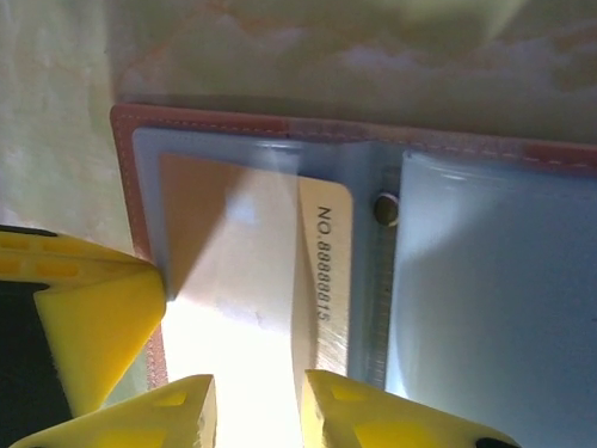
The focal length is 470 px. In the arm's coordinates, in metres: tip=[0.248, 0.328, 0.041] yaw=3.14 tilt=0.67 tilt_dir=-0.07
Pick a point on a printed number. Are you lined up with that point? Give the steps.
Printed number: pixel (326, 267)
Going straight down, the gripper lands at: (310, 344)
Offset right in the picture: about 0.004 m
Offset up in the picture: about 0.021 m
Picture right, in the arm's axes = (cos(yaw), sin(yaw)) = (cos(3.14), sin(3.14)) = (-1.000, 0.002)
Picture up, in the arm's axes = (-sin(yaw), cos(yaw)) = (-0.002, -1.000)
Move = offset right * picture right + offset up * picture up = 0.004 * (-1.000, 0.002) + 0.021 * (-0.002, -1.000) = (-0.004, -0.021) m
Goal = tip + move = (0.248, 0.328) + (-0.004, -0.021) = (0.244, 0.307) m
Length of the move = sqrt((-0.004)^2 + (-0.021)^2) = 0.021 m
Lined up (within 0.02 m)? 0.021 >= 0.02, so no
